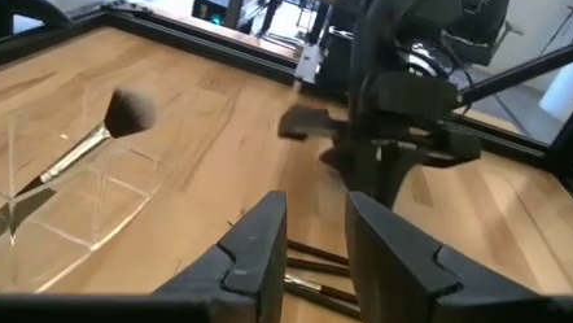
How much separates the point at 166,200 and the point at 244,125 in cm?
17.1

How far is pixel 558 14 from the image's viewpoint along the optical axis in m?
3.687

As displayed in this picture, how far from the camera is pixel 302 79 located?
2.035 feet

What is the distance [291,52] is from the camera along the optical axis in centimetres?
72.2

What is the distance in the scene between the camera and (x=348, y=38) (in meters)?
0.585

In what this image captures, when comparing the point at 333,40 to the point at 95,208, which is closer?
the point at 95,208

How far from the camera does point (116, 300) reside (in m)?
0.036

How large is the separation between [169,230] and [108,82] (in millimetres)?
247

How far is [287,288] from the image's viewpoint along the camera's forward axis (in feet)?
0.984

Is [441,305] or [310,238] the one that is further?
[310,238]

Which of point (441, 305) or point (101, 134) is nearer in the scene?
point (441, 305)

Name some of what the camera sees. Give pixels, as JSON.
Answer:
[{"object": "clear container", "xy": [33, 206]}]

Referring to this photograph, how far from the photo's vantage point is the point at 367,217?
0.293 feet

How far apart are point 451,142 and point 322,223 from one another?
0.435ft

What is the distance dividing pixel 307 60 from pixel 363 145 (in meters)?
0.323

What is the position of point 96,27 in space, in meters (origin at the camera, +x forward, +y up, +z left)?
(0.605, 0.198, 0.281)

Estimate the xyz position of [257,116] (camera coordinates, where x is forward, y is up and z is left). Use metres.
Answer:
(0.517, 0.056, 0.036)

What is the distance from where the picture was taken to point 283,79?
0.633 meters
